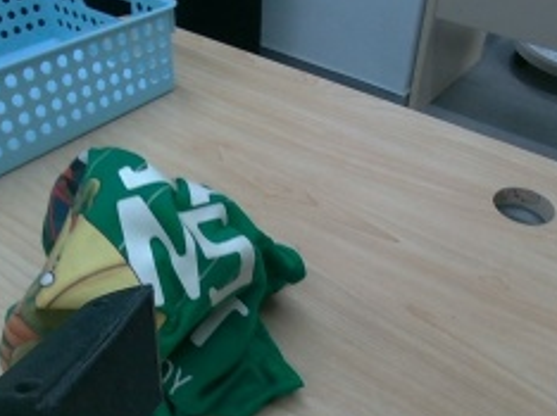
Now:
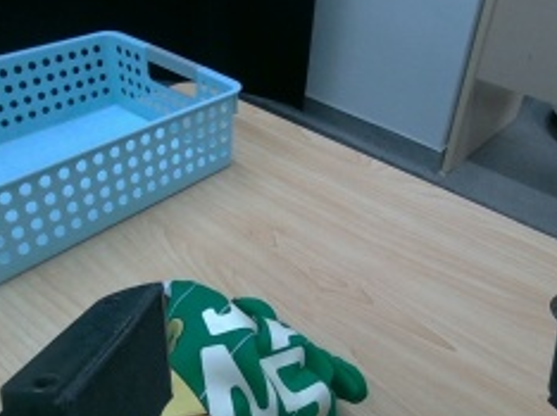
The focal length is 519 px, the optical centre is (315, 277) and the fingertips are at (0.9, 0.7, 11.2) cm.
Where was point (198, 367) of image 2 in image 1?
[115, 219]
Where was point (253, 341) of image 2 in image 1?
[170, 194]
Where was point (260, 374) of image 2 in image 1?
[177, 222]
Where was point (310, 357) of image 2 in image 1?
[233, 216]
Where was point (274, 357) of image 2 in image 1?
[194, 212]
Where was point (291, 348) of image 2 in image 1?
[211, 204]
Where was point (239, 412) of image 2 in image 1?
[159, 261]
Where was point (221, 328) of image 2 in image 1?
[136, 183]
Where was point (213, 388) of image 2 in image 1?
[131, 238]
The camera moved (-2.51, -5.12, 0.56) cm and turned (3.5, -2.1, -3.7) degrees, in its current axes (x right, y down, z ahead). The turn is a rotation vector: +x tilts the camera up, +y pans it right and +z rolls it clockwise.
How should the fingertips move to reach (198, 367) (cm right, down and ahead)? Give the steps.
Match in image 1: (115, 219)
Lens distortion: small
With the camera's turn undone = (115, 219) rotated by (-3.5, 2.1, 3.7) degrees = (141, 240)
Shift in y = 240 - 367 = -127 px
Pixels from centre = 240 - 277 = -37 px
Depth = (focal length * move down - pixels from centre * move ahead) / shift = (519 * (-5.12) - (-37) * 0.56) / (-127) = (-2657.28 - (-20.72)) / (-127) = -2636.56 / (-127) = 20.8 cm
Right of the camera = (x - centre x) * depth / focal length = (198 - 315) * 20.8 / 519 = -4.7 cm
Down from the camera = (y - centre y) * depth / focal length = (367 - 277) * 20.8 / 519 = 3.6 cm
Offset = (right, down, depth) - fingertips = (-4.7, 3.6, 20.8) - (0.9, 0.7, 11.2) = (-5.6, 2.9, 9.6) cm
Would the fingertips close on that exact spot? no
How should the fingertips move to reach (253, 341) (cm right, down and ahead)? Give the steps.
Match in image 1: (170, 194)
Lens distortion: small
With the camera's turn undone = (170, 194) rotated by (-3.5, 2.1, 3.7) degrees = (196, 218)
Shift in y = 218 - 341 = -123 px
Pixels from centre = 218 - 277 = -59 px
Depth = (focal length * move down - pixels from centre * move ahead) / shift = (519 * (-5.12) - (-59) * 0.56) / (-123) = (-2657.28 - (-33.04)) / (-123) = -2624.24 / (-123) = 21.3 cm
Right of the camera = (x - centre x) * depth / focal length = (253 - 315) * 21.3 / 519 = -2.5 cm
Down from the camera = (y - centre y) * depth / focal length = (341 - 277) * 21.3 / 519 = 2.6 cm
Offset = (right, down, depth) - fingertips = (-2.5, 2.6, 21.3) - (0.9, 0.7, 11.2) = (-3.4, 1.9, 10.1) cm
Would the fingertips close on that exact spot? no
